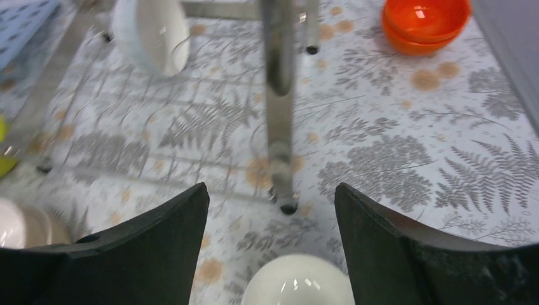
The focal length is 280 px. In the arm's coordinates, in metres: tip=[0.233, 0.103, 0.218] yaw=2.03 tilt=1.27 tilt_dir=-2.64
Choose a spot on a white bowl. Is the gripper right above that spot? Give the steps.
White bowl: pixel (150, 28)
Spot straight below the gripper: (292, 235)
Offset right in the image ≈ -0.177 m
Offset up in the image ≈ 0.258 m
Image right, in the arm's axes = (cos(yaw), sin(yaw)) = (cos(2.03), sin(2.03)) = (-0.443, 0.896)
Image up, in the arm's axes = (-sin(yaw), cos(yaw)) = (-0.896, -0.443)
Move = offset right × image right + offset up × image up = -0.177 × (-0.443, 0.896) + 0.258 × (-0.896, -0.443) = (-0.153, -0.273) m
New position = tip + move = (0.233, 0.103) + (-0.153, -0.273) = (0.080, -0.170) m
Distance to move = √((-0.153)² + (-0.273)²) = 0.313 m
Lined up (within 0.02 m)? 0.313 ≥ 0.02, so no
